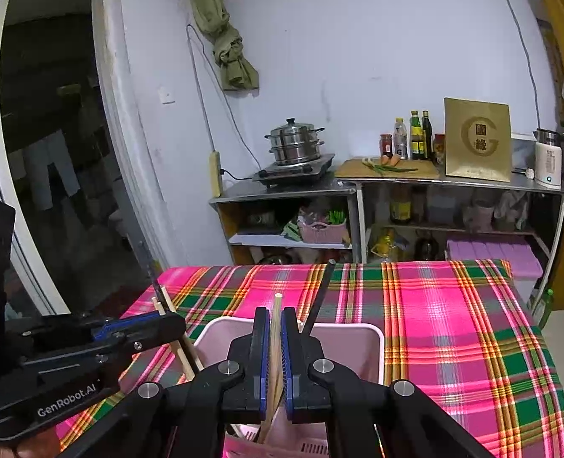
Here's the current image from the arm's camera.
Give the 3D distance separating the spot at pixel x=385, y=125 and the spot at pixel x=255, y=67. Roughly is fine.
Around 85cm

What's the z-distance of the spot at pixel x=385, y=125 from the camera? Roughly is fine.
Around 124cm

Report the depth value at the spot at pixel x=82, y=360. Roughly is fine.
Around 8cm

